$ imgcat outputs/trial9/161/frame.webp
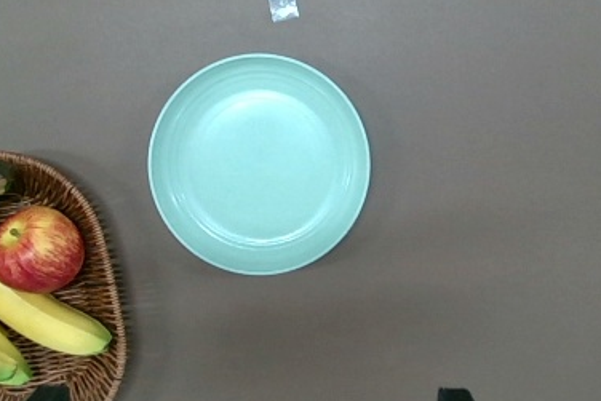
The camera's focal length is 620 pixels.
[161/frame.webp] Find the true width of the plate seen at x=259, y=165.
That'd be about 20.0 centimetres.
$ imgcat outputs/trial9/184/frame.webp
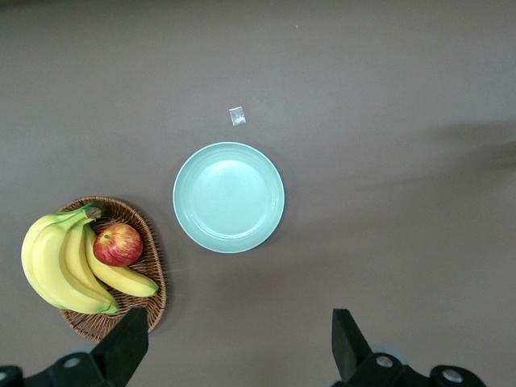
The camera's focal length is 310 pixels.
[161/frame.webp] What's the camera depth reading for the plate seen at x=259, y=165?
56.9 centimetres or so.
